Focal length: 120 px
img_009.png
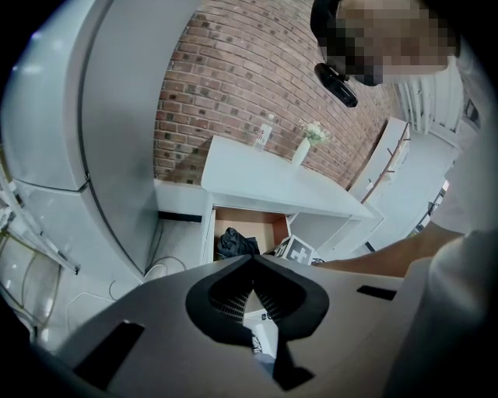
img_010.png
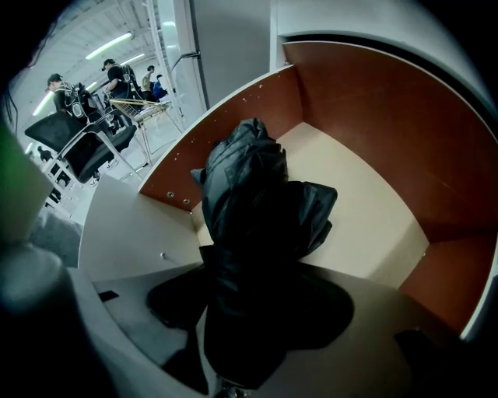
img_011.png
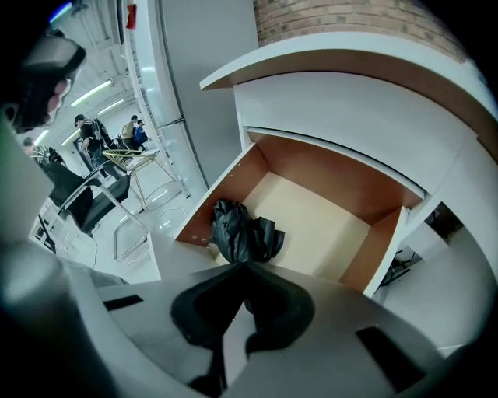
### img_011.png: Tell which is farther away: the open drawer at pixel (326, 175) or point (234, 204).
point (234, 204)

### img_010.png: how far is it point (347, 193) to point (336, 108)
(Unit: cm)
10.7

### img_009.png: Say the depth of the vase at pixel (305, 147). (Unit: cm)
69.4

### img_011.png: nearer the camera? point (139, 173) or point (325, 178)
point (325, 178)

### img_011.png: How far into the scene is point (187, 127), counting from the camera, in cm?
40.4

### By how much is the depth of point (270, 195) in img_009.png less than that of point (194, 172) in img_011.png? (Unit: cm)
25.7

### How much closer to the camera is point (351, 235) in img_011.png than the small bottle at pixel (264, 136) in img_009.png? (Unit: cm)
44.9

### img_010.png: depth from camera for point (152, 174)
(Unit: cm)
12.1

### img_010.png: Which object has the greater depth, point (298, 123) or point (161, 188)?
point (298, 123)

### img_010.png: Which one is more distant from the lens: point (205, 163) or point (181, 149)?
point (205, 163)

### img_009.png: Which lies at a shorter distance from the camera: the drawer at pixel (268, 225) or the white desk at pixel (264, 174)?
white desk

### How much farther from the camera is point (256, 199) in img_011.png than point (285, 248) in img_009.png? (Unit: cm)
6.4

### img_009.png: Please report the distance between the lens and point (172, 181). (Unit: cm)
76.0

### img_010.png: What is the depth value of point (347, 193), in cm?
11.5

